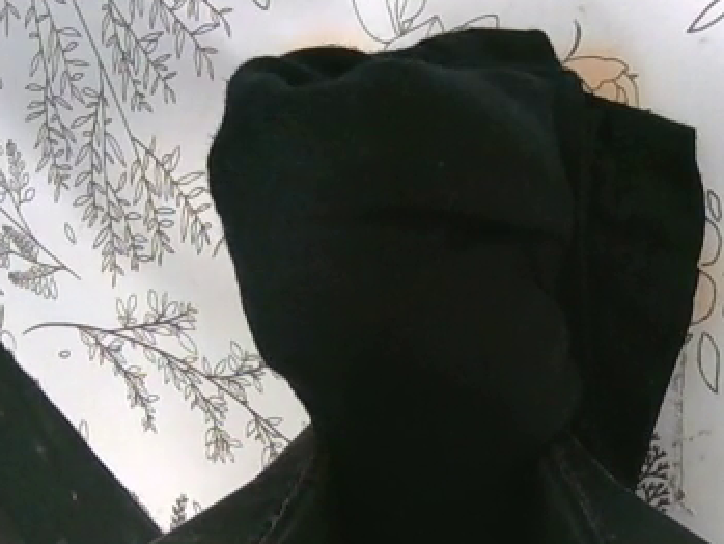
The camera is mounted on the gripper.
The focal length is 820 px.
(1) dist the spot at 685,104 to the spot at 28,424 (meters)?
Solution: 0.202 metres.
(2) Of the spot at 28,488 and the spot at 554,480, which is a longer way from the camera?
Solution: The spot at 28,488.
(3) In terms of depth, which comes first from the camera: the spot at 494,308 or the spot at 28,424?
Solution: The spot at 494,308.
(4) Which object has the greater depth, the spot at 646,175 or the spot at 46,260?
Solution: The spot at 46,260.
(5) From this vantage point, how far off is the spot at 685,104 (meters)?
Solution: 0.137 metres.
